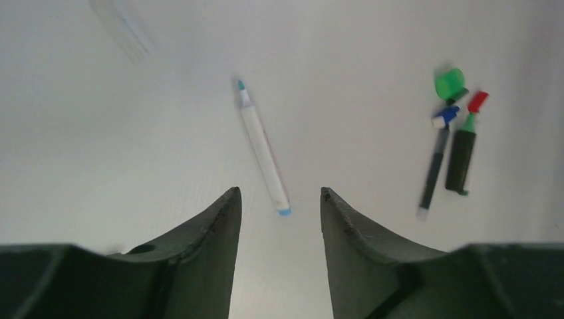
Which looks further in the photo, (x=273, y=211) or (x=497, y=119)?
(x=497, y=119)

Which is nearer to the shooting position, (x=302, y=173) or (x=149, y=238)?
(x=149, y=238)

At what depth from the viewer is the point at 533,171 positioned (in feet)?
1.44

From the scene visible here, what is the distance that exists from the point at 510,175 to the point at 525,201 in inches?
2.40

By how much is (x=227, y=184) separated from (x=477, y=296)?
0.20m

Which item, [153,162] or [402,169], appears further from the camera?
[402,169]

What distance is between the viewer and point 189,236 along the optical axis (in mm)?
85

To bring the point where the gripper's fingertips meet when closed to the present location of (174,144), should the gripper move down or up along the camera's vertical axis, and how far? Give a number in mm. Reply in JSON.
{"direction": "up", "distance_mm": 29}

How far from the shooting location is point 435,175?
0.32 meters

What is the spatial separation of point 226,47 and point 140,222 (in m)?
0.14

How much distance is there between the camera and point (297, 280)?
25.2 cm

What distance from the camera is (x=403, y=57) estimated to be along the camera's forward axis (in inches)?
11.75

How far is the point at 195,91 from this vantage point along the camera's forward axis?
0.20 meters

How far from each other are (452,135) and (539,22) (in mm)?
267

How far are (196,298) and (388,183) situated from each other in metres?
0.26

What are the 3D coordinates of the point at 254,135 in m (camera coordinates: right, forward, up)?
(-0.023, 0.225, 0.020)

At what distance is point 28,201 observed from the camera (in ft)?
0.54

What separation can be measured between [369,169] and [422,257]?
0.742ft

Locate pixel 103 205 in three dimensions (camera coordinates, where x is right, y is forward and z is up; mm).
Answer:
(-115, 182, -28)

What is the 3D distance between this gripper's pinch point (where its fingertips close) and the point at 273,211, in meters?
0.09

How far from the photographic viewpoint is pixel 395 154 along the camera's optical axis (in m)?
0.30

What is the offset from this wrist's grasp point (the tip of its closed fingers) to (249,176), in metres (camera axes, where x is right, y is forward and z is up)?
(-0.026, 0.077, 0.005)

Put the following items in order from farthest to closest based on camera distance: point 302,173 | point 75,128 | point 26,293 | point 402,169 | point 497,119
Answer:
point 497,119 → point 402,169 → point 302,173 → point 75,128 → point 26,293

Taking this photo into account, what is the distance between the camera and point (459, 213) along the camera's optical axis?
0.36 meters

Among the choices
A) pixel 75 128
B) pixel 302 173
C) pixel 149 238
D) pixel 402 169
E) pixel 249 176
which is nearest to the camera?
pixel 75 128

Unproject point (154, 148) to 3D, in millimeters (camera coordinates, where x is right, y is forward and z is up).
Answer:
(-88, 194, 8)

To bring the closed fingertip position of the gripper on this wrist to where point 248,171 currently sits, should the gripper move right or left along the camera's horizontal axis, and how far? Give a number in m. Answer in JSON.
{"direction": "left", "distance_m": 0.026}
